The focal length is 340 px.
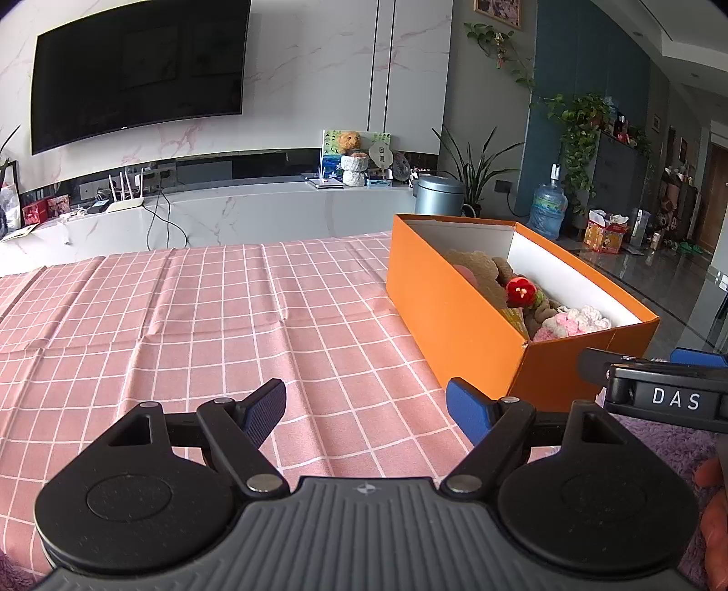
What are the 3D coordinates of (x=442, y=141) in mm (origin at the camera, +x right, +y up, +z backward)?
(473, 988, -1881)

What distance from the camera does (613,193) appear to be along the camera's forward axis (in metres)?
2.197

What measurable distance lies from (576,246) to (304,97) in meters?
2.117

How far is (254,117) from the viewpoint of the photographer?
1.484 m

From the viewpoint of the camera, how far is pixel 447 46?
1.557 m

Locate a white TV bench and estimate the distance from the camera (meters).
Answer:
[228, 218], 1.470 meters

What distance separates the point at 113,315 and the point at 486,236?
56.2 cm

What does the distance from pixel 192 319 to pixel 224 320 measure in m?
0.046

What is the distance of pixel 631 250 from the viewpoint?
7.842 ft

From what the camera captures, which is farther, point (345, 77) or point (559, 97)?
point (559, 97)

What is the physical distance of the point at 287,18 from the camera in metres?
1.244

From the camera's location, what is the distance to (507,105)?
1.873m

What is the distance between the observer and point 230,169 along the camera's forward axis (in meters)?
1.591

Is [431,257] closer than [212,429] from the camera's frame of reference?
No

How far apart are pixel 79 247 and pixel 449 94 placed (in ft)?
7.331

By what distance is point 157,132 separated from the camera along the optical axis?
132.9 cm

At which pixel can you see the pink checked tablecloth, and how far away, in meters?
(182,328), 0.375 meters

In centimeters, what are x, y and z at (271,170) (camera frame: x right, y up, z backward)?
(-50.0, 70.5, -167.8)

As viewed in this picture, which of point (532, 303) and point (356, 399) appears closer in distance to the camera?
point (356, 399)
